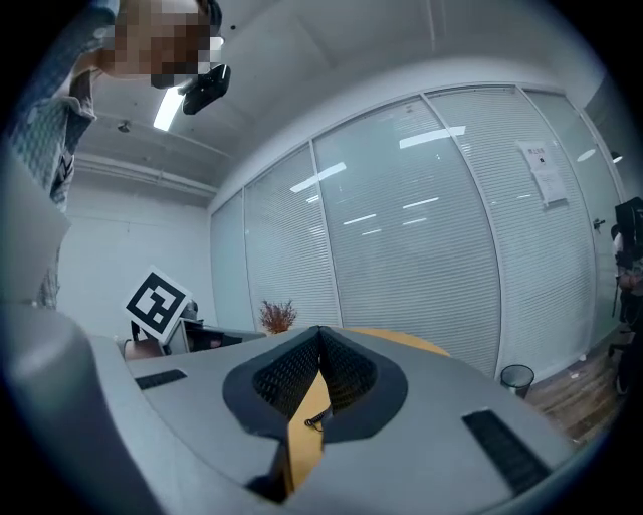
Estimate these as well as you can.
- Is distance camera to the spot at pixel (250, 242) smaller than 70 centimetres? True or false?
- false
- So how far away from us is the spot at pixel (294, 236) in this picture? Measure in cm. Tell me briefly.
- Around 126.5 centimetres.
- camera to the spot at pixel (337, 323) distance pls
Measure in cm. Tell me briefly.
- It's 104.7 centimetres away.
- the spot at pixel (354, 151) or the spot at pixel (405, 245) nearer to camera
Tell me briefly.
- The spot at pixel (405, 245) is nearer.
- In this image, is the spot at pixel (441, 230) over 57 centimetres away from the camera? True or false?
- true
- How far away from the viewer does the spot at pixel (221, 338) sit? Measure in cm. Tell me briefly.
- 14.6 centimetres, roughly.
